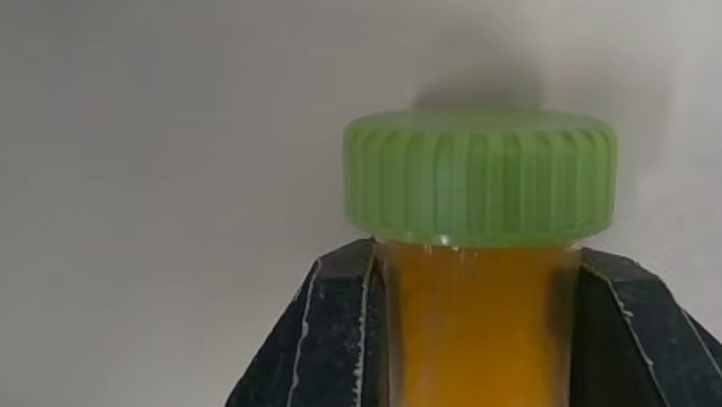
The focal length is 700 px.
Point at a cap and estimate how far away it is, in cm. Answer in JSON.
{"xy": [478, 177], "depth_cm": 7.5}
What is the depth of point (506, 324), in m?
0.081
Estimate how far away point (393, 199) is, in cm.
7.9
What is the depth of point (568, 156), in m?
0.077
